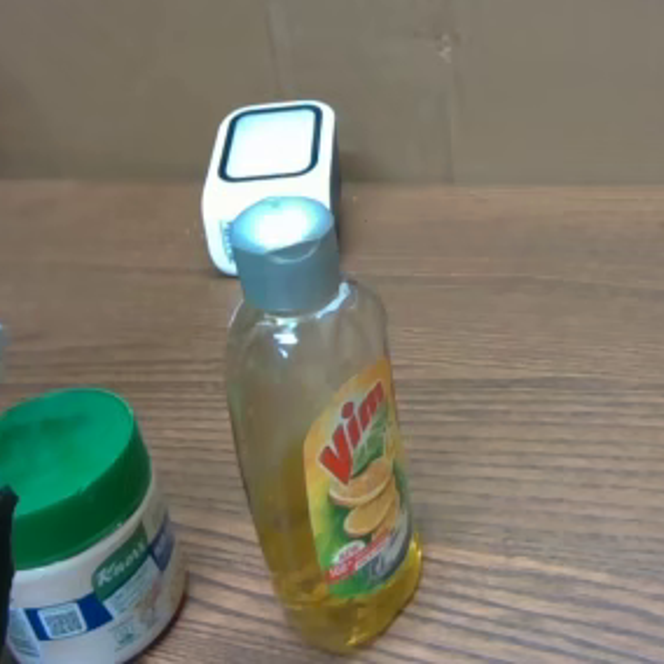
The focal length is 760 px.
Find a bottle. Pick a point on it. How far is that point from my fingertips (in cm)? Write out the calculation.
Where the fingertips would meet: at (405, 518), depth: about 9.5 cm
Bottle: at (323, 464), depth: about 23.3 cm
Forward = object depth - fingertip depth = 23.3 - 9.5 = 13.8 cm
Right of the fingertips: about -2.5 cm
Down from the fingertips: about 3.4 cm
Total distance = sqrt(forward^2 + right^2 + down^2) = sqrt(13.8^2 + (-2.5)^2 + 3.4^2) = 14.4 cm
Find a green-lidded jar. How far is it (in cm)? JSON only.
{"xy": [99, 581], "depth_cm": 25.2}
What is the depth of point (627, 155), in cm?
59.6
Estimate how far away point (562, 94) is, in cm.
58.9
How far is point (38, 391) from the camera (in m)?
0.437
